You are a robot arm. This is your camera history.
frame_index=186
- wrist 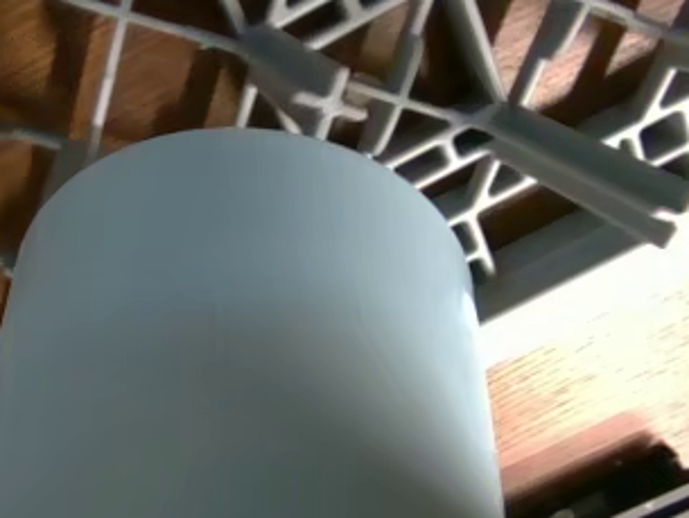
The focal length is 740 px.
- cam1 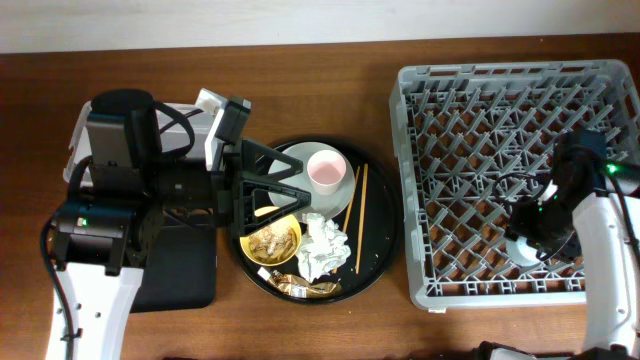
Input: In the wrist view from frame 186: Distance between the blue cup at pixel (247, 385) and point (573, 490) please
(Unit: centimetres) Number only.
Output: 26.9
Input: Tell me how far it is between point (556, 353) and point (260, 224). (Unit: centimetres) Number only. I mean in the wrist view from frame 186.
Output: 21.7
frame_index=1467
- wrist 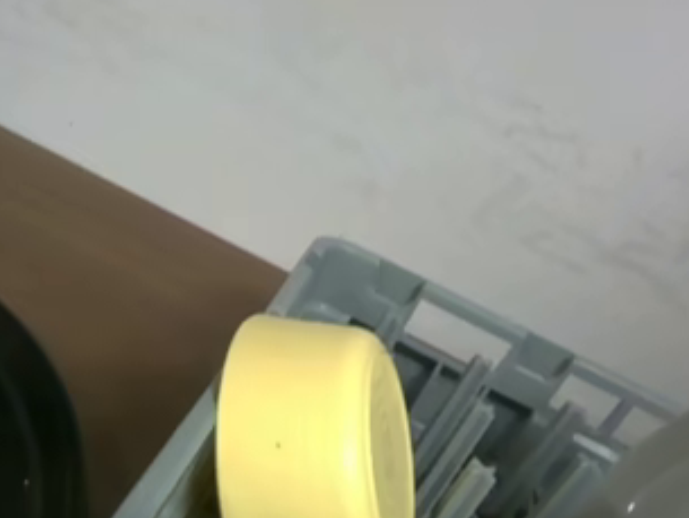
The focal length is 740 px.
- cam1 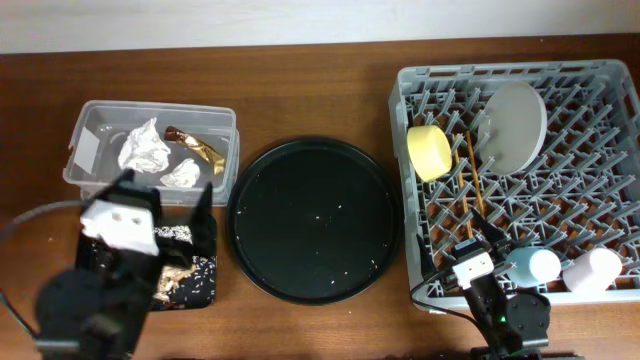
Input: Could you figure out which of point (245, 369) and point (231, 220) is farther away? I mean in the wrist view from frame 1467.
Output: point (231, 220)
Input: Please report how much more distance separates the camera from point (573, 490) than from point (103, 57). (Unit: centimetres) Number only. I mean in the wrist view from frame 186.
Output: 11.8
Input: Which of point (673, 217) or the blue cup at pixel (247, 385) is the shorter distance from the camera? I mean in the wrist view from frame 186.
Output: blue cup at pixel (247, 385)
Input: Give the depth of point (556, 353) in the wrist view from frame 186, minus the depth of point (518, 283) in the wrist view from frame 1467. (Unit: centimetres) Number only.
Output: -34.6
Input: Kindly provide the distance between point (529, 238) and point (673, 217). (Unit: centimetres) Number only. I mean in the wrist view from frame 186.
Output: 9.2
